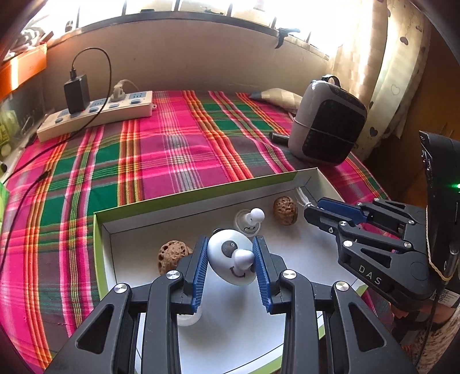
Compare the depth of the white round panda-face toy at pixel (230, 259) and the walnut at pixel (285, 208); which is closer to the camera?
(A) the white round panda-face toy
(B) the walnut
Answer: A
Is the walnut at pixel (285, 208) small enough across to fit a 5.6 cm opening?
(A) No
(B) Yes
Answer: B
How far from the white round panda-face toy at pixel (230, 259) is the walnut at pixel (285, 208)?
(A) 8.4 cm
(B) 11.9 cm
Answer: A
